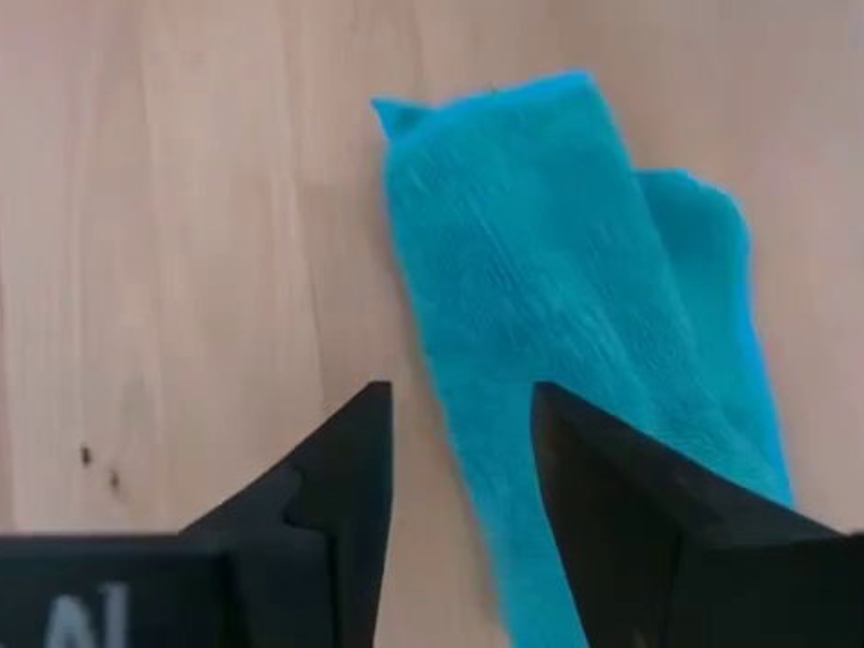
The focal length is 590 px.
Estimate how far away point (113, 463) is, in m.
0.18
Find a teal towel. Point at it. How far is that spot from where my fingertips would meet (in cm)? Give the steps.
Where the fingertips would meet: pixel (469, 422), depth ≈ 10.9 cm
Teal towel: pixel (575, 257), depth ≈ 17.8 cm
Forward = object depth − fingertip depth = 17.8 − 10.9 = 6.9 cm
Right of the fingertips ≈ 3.9 cm
Down from the fingertips ≈ -3.8 cm
Distance = √(forward² + right² + down²) = √(6.9² + 3.9² + (-3.8)²) = 8.8 cm
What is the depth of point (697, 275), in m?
0.19
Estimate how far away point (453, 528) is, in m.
0.19
